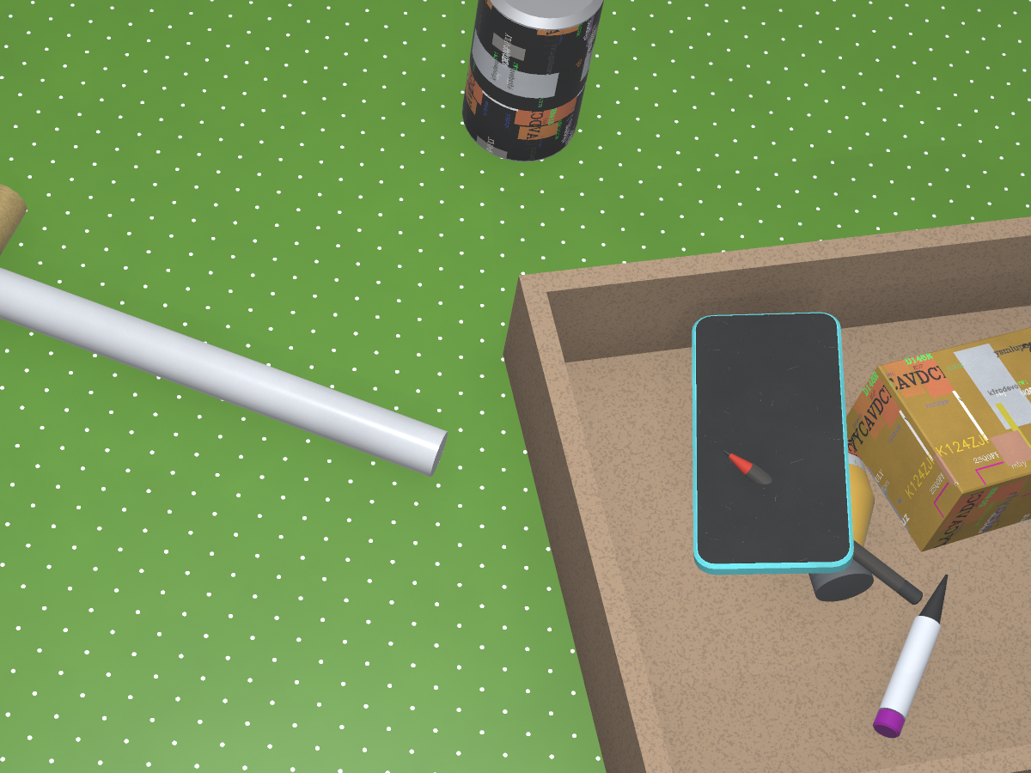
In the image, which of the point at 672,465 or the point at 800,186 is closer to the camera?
the point at 672,465

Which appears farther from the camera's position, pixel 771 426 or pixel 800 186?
pixel 800 186

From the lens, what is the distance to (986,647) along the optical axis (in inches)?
45.14

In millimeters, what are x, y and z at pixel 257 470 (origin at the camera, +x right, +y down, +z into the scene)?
(-132, 43, 1156)

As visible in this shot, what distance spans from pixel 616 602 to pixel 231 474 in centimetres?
22.3

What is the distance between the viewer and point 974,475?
3.535 feet

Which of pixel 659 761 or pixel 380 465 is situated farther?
pixel 380 465

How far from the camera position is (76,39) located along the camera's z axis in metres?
1.289

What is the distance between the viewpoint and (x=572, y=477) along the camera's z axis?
108.8 cm

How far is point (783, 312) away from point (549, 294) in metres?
0.142

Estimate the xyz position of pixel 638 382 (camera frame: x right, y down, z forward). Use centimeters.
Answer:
(6.6, -0.2, 120.7)

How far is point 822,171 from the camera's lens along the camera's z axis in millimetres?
1300

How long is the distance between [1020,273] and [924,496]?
0.633ft

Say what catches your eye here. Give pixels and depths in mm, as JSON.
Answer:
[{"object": "phone", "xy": [778, 429], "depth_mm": 1117}]

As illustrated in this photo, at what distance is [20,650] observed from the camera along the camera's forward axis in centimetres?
109.0

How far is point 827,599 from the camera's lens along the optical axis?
1131 millimetres

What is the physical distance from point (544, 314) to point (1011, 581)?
280 millimetres

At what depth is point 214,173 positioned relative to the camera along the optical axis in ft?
4.103
